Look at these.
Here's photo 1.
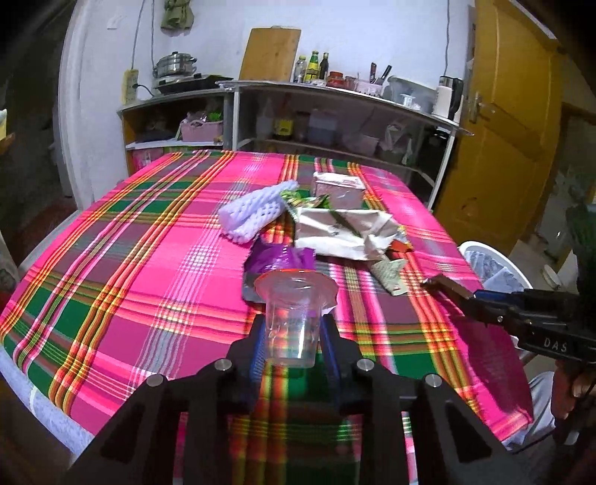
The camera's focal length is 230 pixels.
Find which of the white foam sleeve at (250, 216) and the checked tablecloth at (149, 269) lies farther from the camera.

The white foam sleeve.

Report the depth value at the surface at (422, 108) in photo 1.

Approx. 84.4 centimeters.

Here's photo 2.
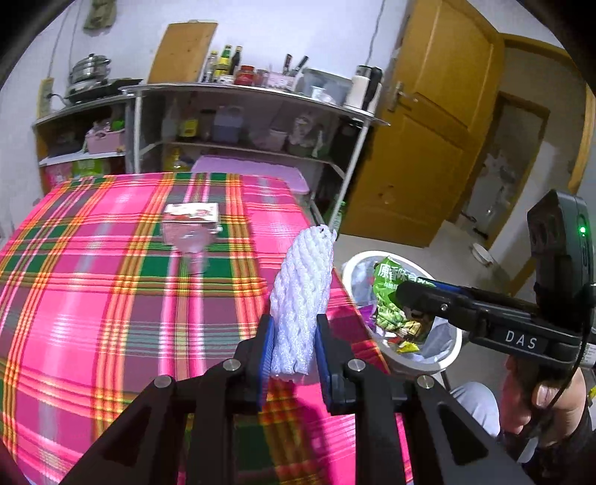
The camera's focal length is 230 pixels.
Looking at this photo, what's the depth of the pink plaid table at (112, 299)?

Approx. 18.1 centimeters.

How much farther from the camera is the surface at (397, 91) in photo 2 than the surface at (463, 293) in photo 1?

66.7 centimeters.

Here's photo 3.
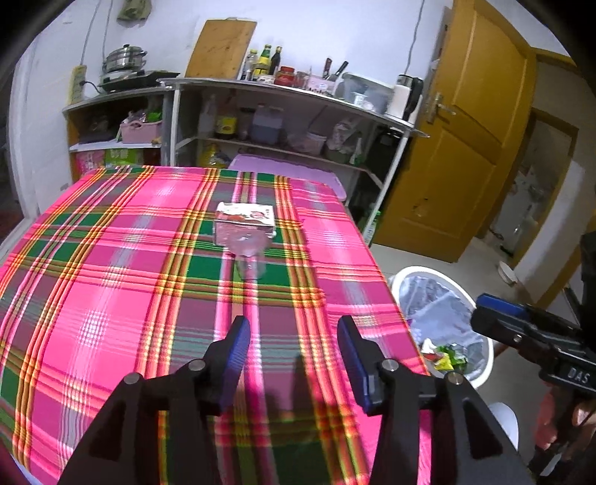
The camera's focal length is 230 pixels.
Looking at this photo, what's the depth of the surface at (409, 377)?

Approx. 6.6 centimeters.

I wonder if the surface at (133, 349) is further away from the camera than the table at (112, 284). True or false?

False.

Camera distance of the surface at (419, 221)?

Approx. 124.4 centimeters.

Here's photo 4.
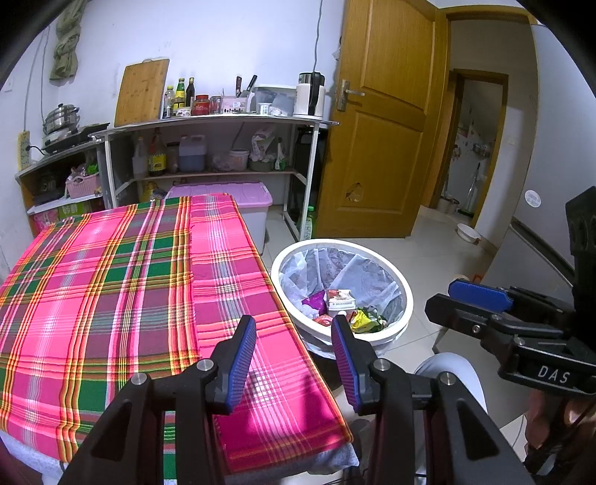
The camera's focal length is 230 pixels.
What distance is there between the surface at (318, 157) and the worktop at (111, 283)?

Approx. 128.0 centimeters.

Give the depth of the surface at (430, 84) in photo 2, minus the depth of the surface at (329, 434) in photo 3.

65.7 centimeters.

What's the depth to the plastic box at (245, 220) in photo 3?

Approx. 25.9 centimeters.

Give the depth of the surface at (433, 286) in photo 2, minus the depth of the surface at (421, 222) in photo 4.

-188.4 centimeters.

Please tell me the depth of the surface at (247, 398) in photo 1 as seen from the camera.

Approx. 6.6 centimeters.

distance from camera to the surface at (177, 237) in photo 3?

Approx. 26.2 centimeters.

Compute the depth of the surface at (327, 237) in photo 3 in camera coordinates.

Approx. 33.6 centimeters.

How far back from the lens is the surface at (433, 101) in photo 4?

Approx. 102.3 centimeters.

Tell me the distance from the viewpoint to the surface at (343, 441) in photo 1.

Approx. 9.7 centimeters.

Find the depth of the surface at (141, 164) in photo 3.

Approx. 88.7 centimeters.

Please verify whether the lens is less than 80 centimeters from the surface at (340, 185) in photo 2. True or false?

False.

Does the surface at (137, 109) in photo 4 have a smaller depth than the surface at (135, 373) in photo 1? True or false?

False.

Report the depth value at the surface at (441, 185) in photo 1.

Approx. 106.9 centimeters.

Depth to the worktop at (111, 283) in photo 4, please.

Approx. 25.0 centimeters.

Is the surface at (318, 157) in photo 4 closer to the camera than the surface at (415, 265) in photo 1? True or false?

False.

